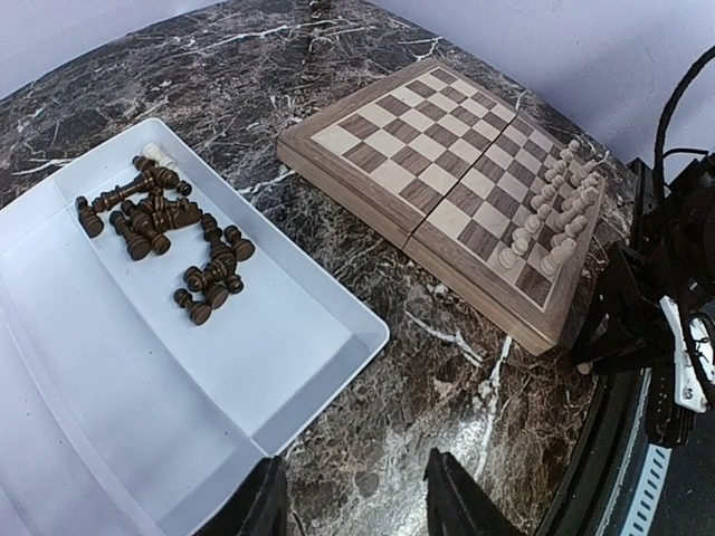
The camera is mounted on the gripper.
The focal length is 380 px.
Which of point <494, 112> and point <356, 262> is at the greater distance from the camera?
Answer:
point <494, 112>
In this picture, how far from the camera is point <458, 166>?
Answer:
approx. 0.340 m
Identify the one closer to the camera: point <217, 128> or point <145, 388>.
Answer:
point <145, 388>
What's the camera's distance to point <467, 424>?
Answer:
approx. 0.242 m
